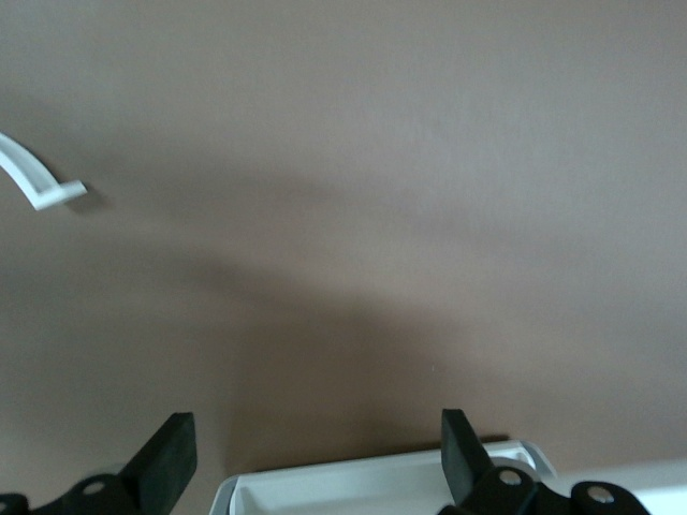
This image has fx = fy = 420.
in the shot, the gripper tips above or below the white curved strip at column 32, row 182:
Below.
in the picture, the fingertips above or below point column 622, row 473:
Above.
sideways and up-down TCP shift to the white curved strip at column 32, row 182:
20 cm to the left, 11 cm up.
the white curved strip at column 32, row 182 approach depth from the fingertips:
12 cm.
